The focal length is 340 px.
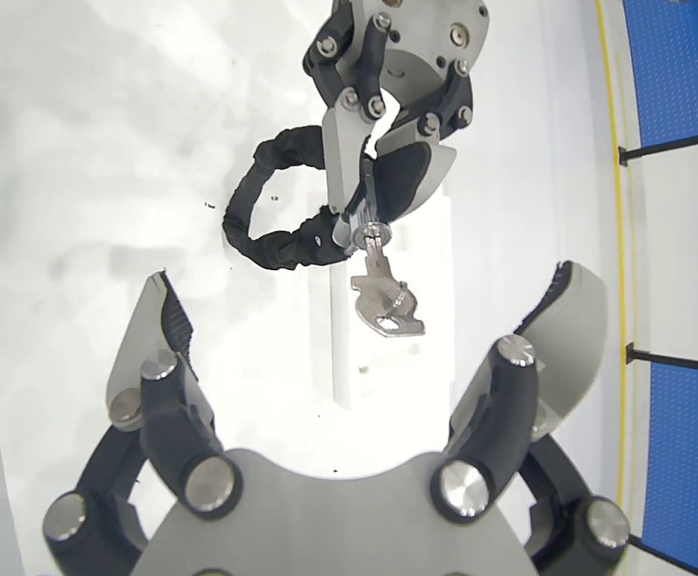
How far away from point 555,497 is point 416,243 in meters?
0.46

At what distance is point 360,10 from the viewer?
13.2 centimetres

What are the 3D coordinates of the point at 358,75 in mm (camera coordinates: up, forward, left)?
(96, 143, -4)

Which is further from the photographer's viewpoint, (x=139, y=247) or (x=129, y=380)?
(x=139, y=247)

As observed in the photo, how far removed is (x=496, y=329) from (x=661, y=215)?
71.24 inches

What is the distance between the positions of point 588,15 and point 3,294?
10.618ft

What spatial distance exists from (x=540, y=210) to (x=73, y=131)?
1966 mm

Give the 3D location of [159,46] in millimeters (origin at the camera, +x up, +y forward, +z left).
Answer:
(271, 343, 215)

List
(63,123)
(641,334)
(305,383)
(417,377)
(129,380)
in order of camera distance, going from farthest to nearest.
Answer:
1. (641,334)
2. (417,377)
3. (305,383)
4. (63,123)
5. (129,380)

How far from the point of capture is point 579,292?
0.08 m

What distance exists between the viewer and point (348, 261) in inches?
17.83

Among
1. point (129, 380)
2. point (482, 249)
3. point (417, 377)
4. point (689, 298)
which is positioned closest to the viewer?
point (129, 380)

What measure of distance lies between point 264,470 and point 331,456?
0.49 metres

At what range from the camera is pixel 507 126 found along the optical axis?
1577 mm

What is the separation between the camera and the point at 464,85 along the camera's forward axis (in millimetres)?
165

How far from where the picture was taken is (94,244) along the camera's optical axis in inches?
13.31

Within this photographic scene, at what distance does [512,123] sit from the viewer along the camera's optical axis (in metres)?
1.60

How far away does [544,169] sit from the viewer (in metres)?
1.77

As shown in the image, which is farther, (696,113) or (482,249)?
(696,113)

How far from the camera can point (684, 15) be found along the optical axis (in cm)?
180.7

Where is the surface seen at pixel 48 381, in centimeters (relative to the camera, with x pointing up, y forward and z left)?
(-9.3, 32.8, 29.8)

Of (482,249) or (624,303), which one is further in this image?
(624,303)

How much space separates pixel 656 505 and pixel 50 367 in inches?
145.29
